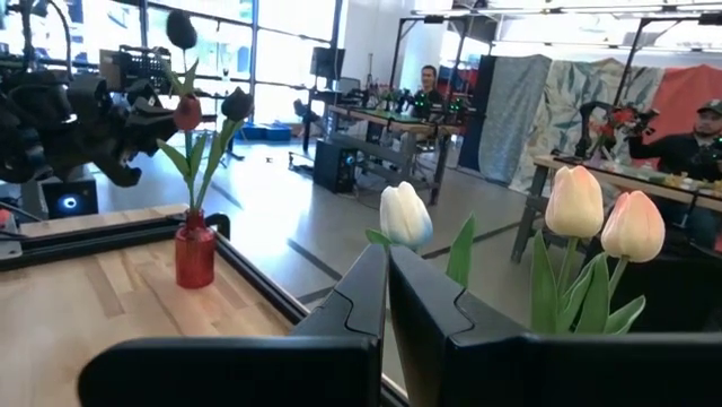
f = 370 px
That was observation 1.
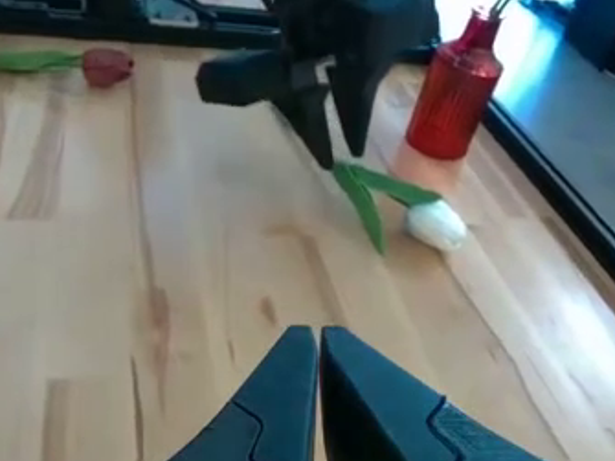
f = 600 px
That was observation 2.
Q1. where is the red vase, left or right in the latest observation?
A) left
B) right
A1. B)

